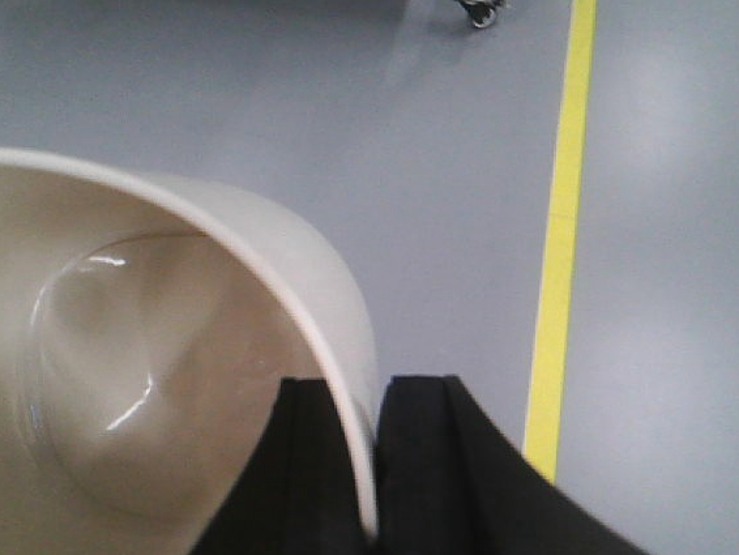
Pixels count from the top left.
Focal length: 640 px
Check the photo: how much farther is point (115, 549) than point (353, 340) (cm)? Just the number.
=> 5.6
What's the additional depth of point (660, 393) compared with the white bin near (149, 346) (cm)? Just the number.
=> 99.0
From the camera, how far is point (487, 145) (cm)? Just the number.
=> 146.7
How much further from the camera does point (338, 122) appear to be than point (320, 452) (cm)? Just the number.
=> 139.8
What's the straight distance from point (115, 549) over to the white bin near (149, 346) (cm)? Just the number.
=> 6.1
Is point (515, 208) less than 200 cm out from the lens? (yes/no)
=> Yes.
